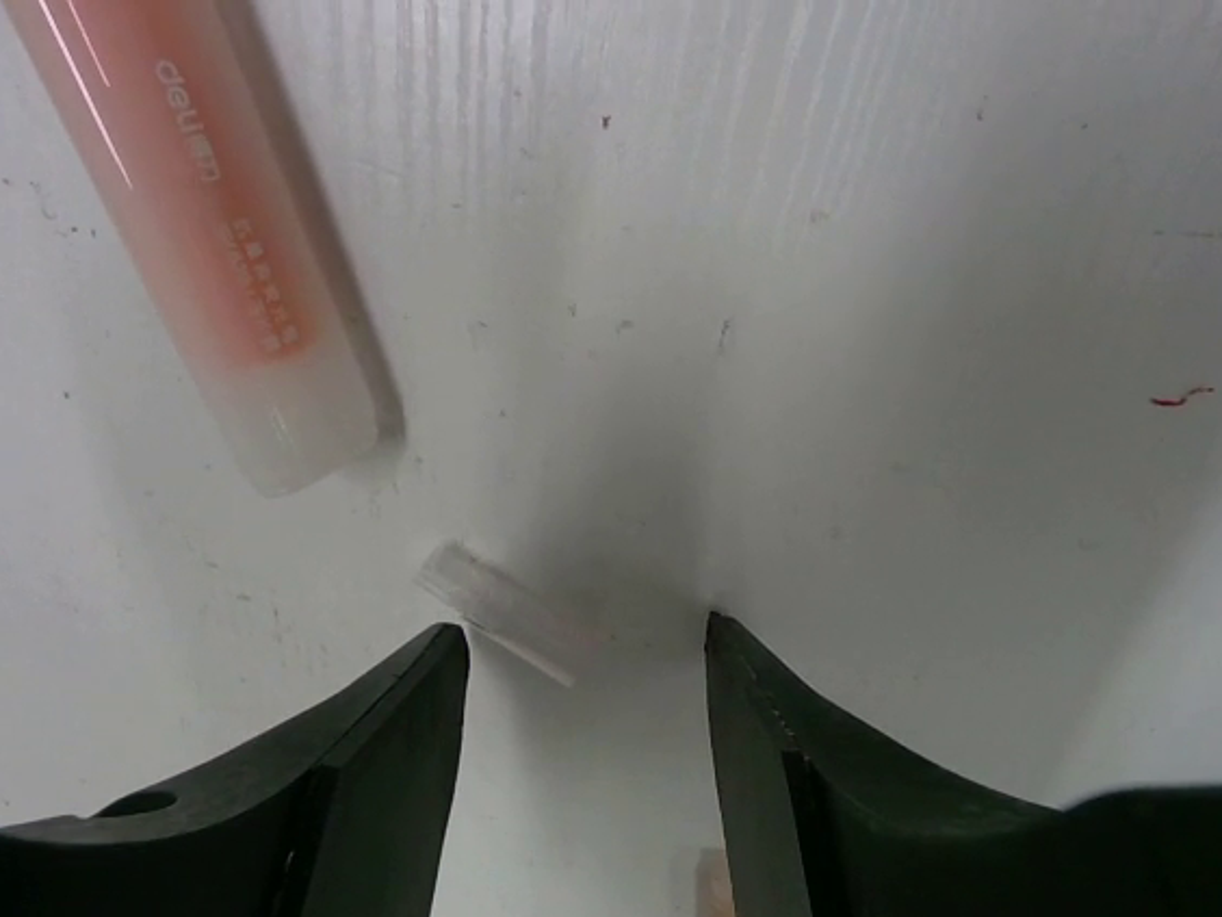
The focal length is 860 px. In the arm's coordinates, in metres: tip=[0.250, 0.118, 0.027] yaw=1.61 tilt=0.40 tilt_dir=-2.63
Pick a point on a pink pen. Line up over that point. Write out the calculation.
Pink pen: pixel (141, 74)
Where the gripper would land: (589, 627)
Offset right in the image ≈ -0.046 m
Offset up in the image ≈ 0.088 m
Image right, in the arm's axes = (cos(yaw), sin(yaw)) = (cos(1.61), sin(1.61)) = (-0.039, 0.999)
Image up, in the arm's axes = (-sin(yaw), cos(yaw)) = (-0.999, -0.039)
Move = offset right × image right + offset up × image up = -0.046 × (-0.039, 0.999) + 0.088 × (-0.999, -0.039) = (-0.086, -0.049) m
Goal = tip + move = (0.250, 0.118) + (-0.086, -0.049) = (0.164, 0.069) m
Distance to move = √((-0.086)² + (-0.049)²) = 0.099 m
Lined up before the move (within 0.02 m)? 0.099 ≥ 0.02, so no
